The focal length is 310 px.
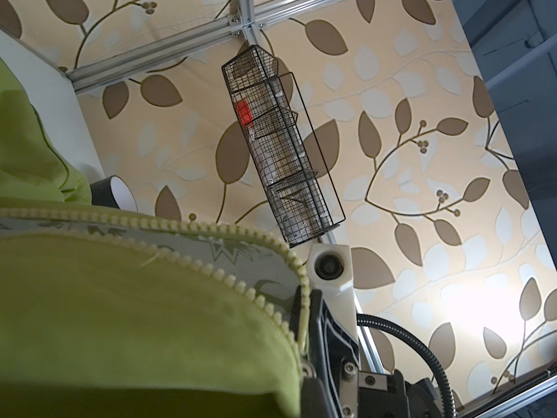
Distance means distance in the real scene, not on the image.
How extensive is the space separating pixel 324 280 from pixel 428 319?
63.5 cm

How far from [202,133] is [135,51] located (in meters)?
0.217

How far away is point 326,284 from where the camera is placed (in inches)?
9.23

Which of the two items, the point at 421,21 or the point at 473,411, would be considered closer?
the point at 473,411

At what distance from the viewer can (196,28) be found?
2.445ft

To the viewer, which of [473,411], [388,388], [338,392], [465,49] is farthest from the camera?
[465,49]

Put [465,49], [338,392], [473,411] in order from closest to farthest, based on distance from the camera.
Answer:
1. [338,392]
2. [473,411]
3. [465,49]

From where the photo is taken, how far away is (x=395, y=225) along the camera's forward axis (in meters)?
0.753

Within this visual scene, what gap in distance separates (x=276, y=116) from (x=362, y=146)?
22.2cm

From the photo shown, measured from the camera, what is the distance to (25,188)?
319 mm

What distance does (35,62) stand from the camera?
59.7cm

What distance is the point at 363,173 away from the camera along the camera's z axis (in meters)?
0.761

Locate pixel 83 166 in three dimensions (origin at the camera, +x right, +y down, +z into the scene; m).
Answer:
(-0.368, -0.075, 0.620)

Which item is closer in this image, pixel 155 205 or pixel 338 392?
pixel 338 392

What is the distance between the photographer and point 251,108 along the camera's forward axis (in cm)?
72.0

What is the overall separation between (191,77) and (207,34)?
3.88 inches

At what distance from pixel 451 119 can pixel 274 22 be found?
498mm

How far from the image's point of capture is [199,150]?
76.6cm

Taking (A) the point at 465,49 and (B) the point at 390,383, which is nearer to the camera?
(B) the point at 390,383

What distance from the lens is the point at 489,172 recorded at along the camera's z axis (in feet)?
2.513

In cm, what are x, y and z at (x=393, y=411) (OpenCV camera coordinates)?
(6.7, 11.0, 17.4)

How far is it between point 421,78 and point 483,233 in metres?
0.400

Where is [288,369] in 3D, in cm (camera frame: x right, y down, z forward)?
(0.3, 4.0, 8.3)
